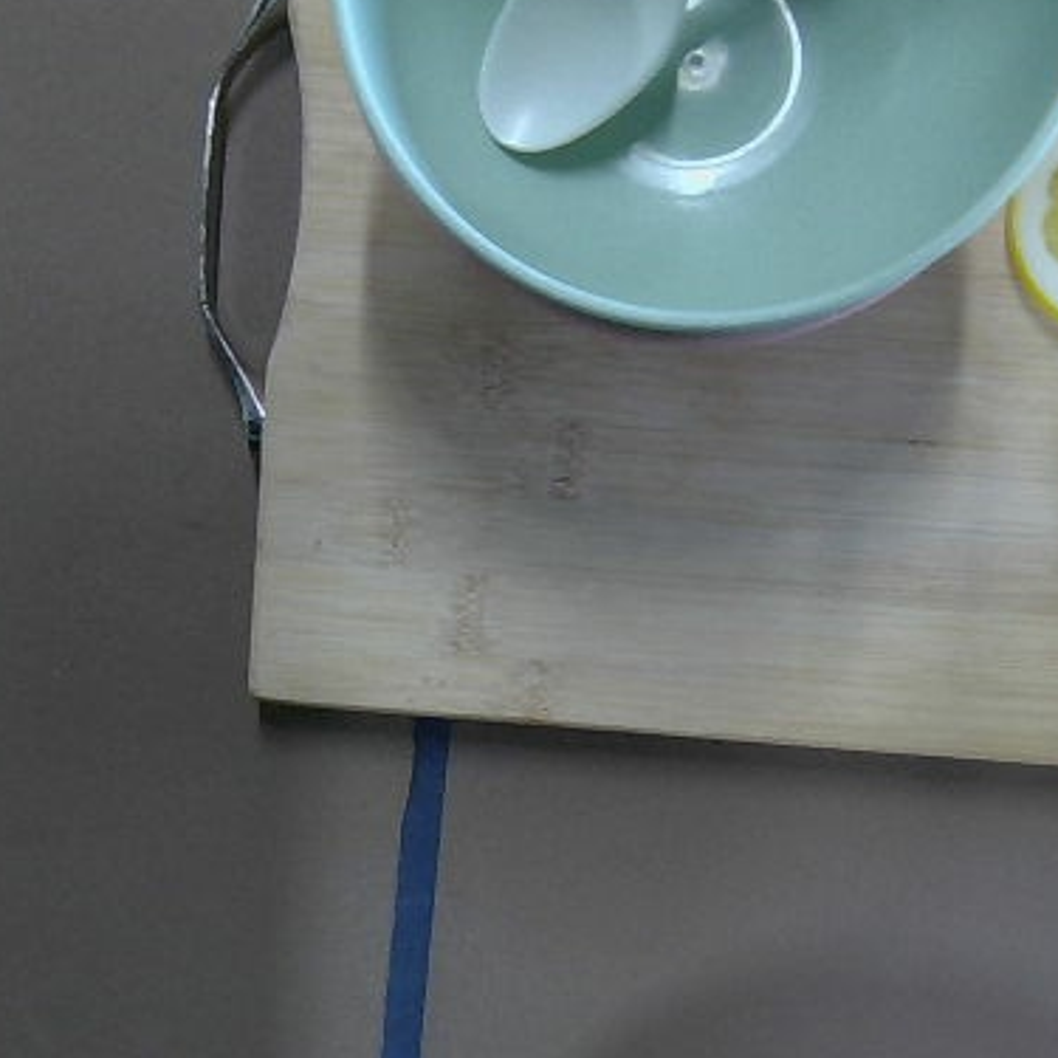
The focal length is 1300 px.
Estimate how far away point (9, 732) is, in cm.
32.2
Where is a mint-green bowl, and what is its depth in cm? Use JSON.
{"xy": [836, 128], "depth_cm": 27.5}
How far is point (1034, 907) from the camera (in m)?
0.320
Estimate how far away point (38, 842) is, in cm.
32.3
